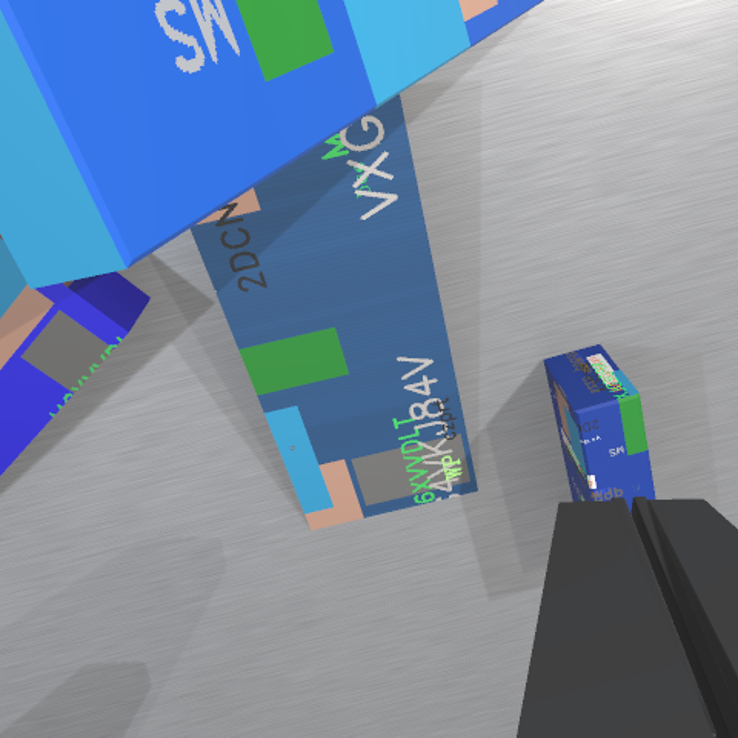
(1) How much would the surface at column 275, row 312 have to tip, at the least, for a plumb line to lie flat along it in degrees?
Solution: ~77°.
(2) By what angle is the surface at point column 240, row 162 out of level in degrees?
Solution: ~65°.
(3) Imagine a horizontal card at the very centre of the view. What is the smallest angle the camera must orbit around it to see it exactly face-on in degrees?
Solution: ~24°.
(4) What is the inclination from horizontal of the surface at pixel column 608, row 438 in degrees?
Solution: ~0°.
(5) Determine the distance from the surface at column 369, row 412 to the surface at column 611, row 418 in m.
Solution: ~0.072 m.
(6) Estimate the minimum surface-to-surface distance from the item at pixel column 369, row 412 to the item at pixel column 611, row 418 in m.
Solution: ~0.029 m.
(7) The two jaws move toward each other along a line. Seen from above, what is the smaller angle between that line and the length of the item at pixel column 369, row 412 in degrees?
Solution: ~79°.
